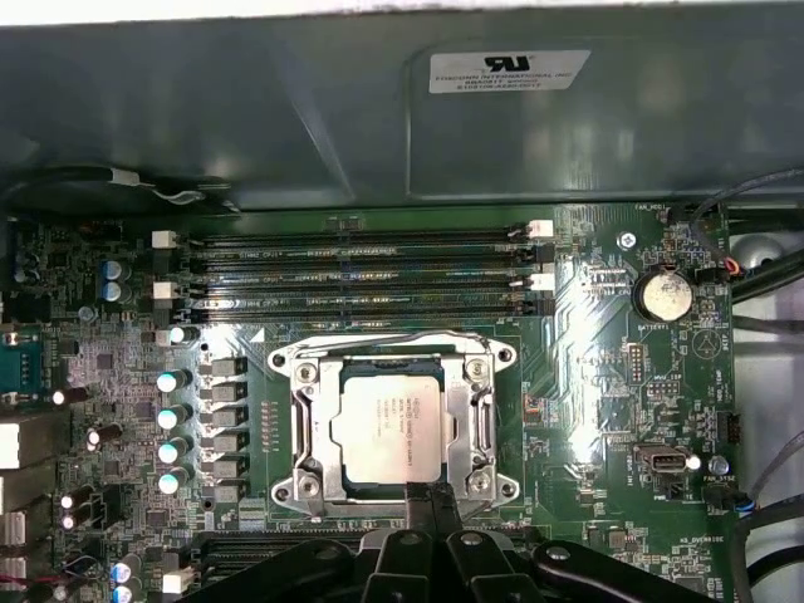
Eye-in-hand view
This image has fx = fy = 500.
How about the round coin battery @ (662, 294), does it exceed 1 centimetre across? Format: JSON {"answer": true}
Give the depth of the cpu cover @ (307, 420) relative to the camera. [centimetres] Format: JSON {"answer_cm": 20.3}
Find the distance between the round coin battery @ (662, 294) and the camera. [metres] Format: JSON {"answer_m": 0.201}
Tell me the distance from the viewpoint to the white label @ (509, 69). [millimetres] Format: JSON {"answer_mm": 98}
